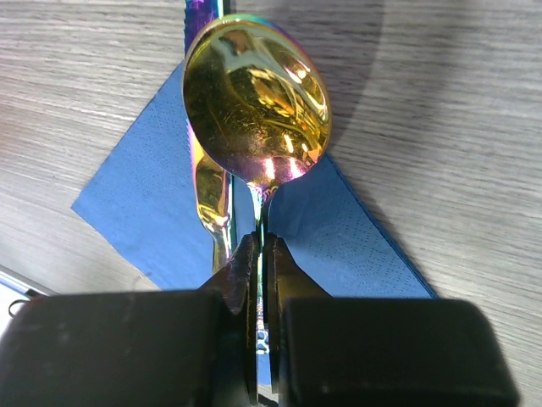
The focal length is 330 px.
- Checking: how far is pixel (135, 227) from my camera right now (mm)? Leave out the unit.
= 213
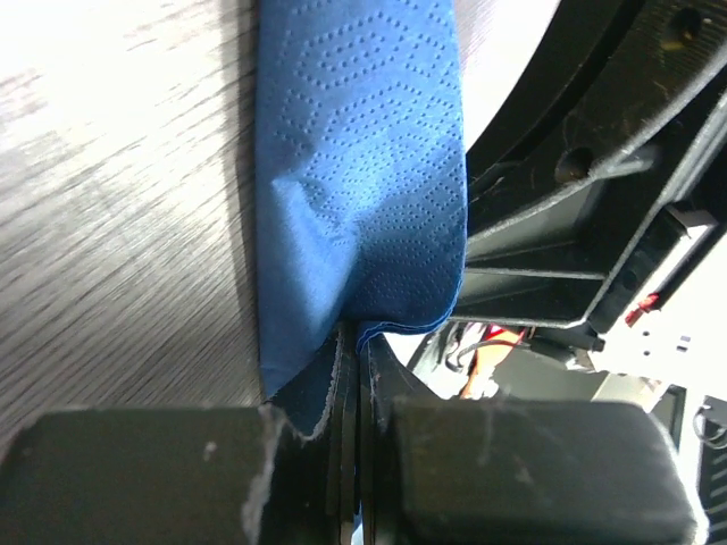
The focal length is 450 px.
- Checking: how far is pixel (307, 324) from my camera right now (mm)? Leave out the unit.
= 115
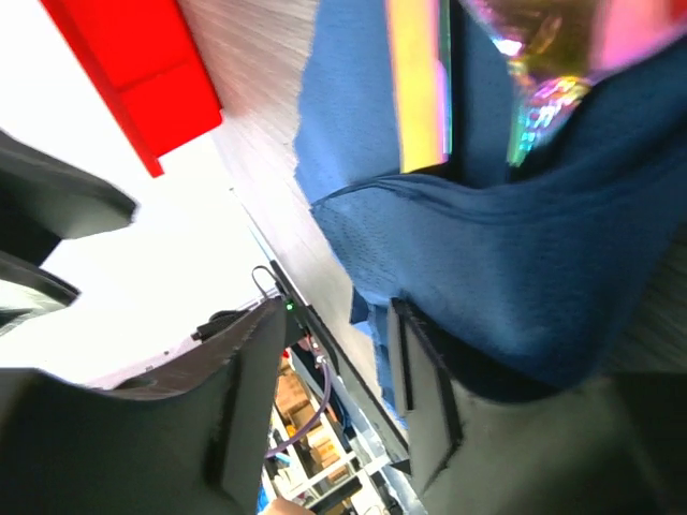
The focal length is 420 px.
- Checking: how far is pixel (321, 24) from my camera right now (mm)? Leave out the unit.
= 104
